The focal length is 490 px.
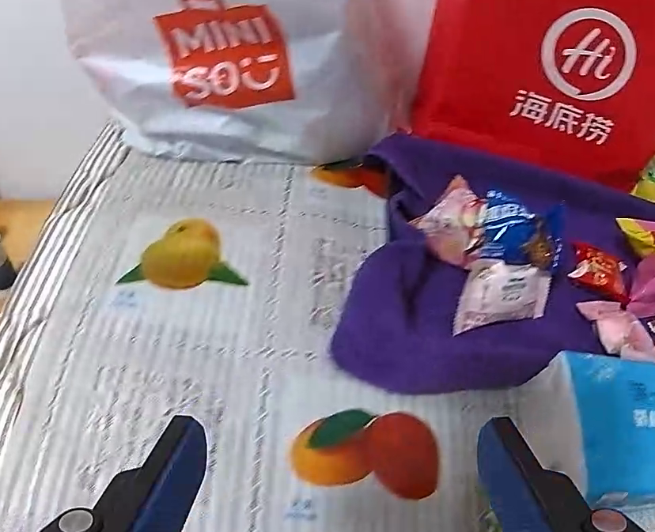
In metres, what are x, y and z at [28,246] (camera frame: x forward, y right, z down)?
(0.542, -0.386, -0.031)

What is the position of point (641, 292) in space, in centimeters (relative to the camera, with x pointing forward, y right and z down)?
(33.6, 25.6, 1.7)

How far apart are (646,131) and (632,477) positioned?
32.0 centimetres

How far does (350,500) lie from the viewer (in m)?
0.233

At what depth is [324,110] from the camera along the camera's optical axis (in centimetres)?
35.8

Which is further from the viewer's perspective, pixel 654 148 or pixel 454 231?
pixel 654 148

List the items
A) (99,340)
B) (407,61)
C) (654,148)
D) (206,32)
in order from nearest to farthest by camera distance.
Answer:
(99,340) < (206,32) < (654,148) < (407,61)

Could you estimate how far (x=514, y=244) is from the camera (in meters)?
0.300

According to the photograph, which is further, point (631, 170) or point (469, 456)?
point (631, 170)

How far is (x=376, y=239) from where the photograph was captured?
36.4 centimetres

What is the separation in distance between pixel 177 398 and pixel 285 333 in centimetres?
7.8

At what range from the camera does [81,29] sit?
308 mm

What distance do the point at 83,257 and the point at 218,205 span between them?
0.363 feet

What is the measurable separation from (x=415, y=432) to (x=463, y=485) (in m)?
0.042

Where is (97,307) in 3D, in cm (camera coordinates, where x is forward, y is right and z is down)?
(29.1, -15.0, 2.5)

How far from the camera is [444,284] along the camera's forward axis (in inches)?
13.39

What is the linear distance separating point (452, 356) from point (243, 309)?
13.4 cm

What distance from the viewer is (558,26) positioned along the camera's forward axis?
1.044 ft

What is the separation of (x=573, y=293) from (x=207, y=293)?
279 millimetres

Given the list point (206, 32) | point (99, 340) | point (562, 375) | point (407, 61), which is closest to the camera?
point (562, 375)

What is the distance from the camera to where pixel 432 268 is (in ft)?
1.143

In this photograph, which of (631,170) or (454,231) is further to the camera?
(631,170)

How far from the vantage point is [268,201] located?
1.236ft
